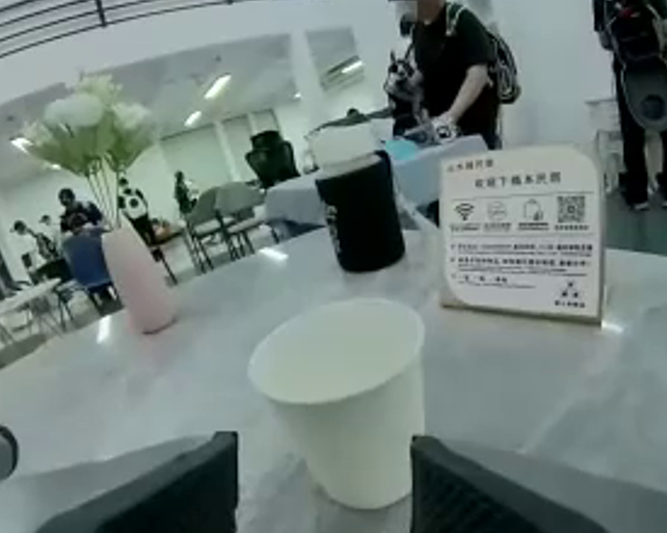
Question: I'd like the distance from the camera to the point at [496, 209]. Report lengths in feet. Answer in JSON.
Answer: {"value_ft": 0.8}

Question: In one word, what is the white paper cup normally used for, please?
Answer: Drinking

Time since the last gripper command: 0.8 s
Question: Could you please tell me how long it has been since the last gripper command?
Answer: It has been 0.8 s since the last gripper command.

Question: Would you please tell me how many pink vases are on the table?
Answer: There is one pink vase on the table.

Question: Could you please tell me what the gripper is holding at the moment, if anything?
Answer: The gripper isn't holding anything; its jaws are open.

